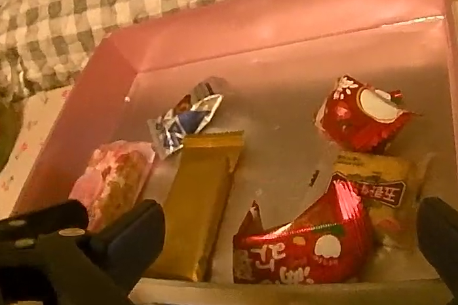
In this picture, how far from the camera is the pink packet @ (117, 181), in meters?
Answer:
0.274 m
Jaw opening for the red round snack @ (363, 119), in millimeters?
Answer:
38 mm
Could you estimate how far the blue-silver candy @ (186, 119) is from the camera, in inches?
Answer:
11.9 in
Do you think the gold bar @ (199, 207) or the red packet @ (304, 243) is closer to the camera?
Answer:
the red packet
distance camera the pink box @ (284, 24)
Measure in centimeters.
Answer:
33.5 cm
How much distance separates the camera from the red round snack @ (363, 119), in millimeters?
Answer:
220 mm
